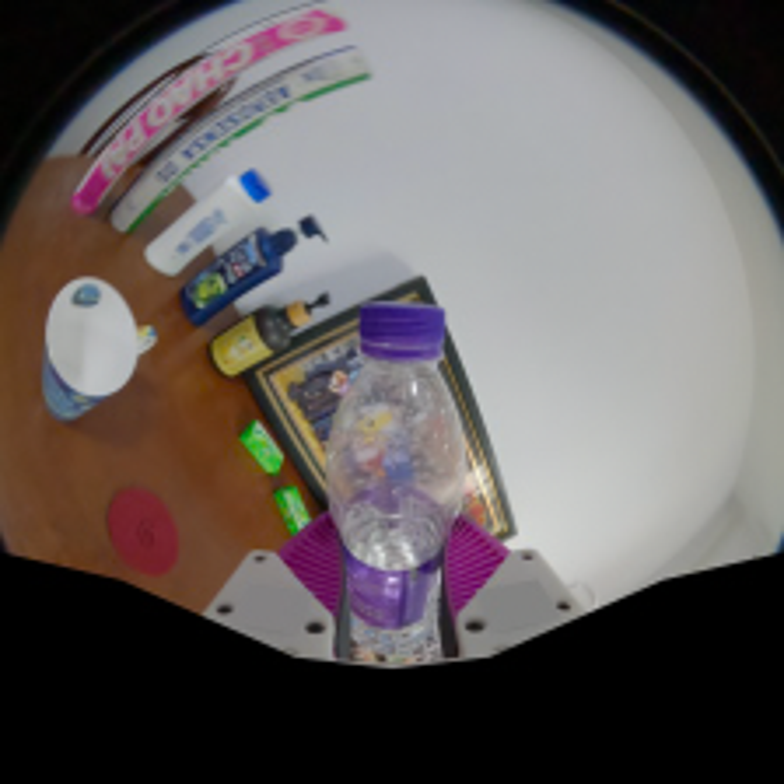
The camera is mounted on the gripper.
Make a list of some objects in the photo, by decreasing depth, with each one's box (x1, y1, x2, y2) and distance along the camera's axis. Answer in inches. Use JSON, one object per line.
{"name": "framed picture", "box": [245, 276, 514, 539], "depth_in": 19.7}
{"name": "green wrapped candy", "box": [273, 486, 312, 536], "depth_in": 16.9}
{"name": "green wrapped candy", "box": [242, 420, 284, 476], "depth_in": 16.7}
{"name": "white bottle", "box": [144, 172, 270, 276], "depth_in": 11.5}

